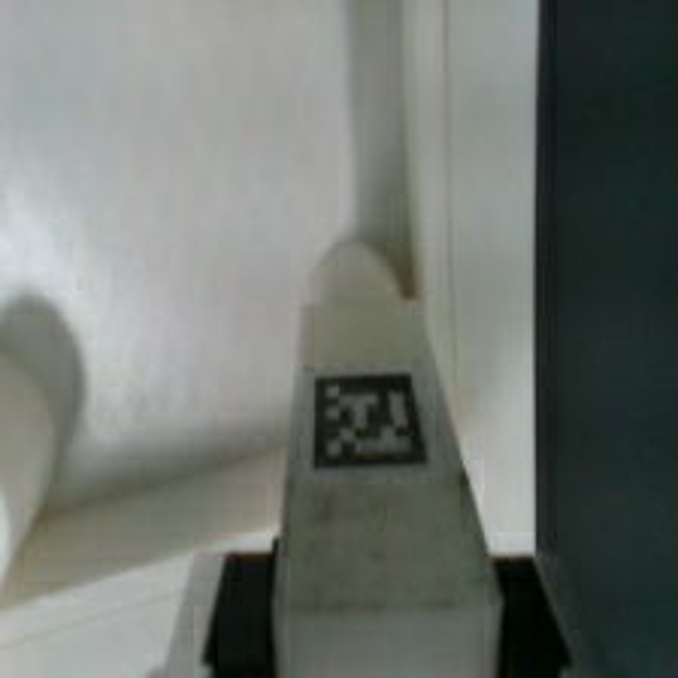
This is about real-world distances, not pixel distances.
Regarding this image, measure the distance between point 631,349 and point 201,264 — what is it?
13.9cm

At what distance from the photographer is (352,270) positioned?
0.449ft

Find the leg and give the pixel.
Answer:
(370, 455)

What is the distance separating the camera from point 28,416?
0.472 feet

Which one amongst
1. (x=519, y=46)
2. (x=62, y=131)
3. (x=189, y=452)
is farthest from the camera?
(x=189, y=452)

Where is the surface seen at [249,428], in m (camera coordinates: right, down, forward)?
(-0.031, 0.017, 0.155)

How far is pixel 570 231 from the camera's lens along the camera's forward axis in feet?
0.489

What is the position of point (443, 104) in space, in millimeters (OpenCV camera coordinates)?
(23, -30, 110)

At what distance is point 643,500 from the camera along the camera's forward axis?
0.172m

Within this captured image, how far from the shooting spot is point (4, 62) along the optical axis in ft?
0.421

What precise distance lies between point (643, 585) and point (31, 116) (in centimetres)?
22.2

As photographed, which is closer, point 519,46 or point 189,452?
point 519,46

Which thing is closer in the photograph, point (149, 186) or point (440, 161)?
point (440, 161)

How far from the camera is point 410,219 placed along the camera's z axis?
140mm

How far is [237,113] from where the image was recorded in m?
0.134

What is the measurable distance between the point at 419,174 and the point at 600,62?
0.065 metres

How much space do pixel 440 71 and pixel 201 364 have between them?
8.7cm

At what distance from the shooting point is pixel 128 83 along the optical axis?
0.430ft
